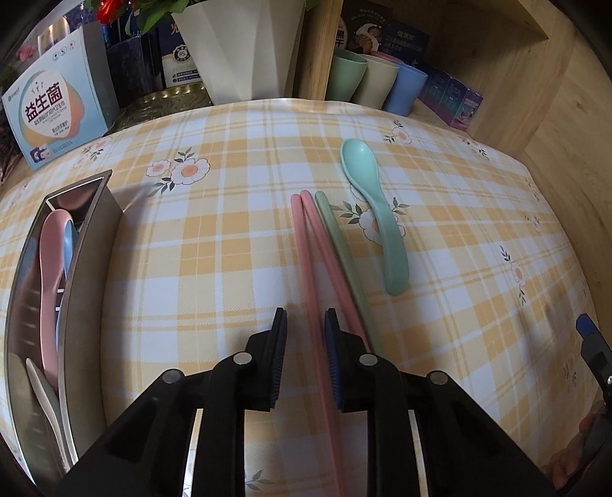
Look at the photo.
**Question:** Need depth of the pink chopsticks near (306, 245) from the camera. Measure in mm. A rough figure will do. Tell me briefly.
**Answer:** Around 159 millimetres.

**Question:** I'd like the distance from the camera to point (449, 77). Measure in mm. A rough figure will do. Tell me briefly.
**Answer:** 350 millimetres or so.

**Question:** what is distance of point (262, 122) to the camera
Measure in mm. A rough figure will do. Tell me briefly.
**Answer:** Point (262, 122) sits about 235 millimetres away.

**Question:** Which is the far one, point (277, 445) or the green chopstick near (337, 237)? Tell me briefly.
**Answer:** The green chopstick near (337, 237) is more distant.

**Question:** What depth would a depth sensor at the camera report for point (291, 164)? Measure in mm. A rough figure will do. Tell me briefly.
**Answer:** About 205 millimetres from the camera.

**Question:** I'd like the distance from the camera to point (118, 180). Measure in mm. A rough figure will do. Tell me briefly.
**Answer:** Looks like 176 millimetres.

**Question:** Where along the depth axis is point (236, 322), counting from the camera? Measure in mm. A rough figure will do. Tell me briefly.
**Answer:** Depth: 128 millimetres.

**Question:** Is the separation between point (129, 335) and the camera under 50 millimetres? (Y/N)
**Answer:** N.

